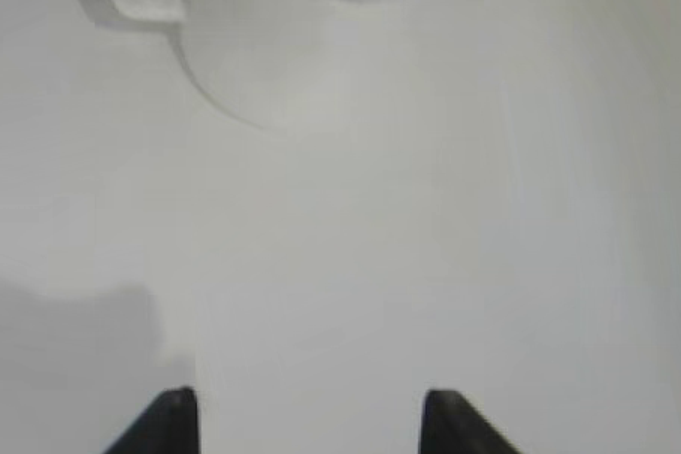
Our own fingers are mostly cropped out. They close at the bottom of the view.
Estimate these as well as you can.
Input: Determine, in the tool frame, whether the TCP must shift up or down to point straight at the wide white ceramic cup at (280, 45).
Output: Up.
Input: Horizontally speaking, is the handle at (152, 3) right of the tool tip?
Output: no
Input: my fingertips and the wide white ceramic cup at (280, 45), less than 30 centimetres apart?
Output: yes
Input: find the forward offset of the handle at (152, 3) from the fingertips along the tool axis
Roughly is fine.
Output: 0.20 metres forward.
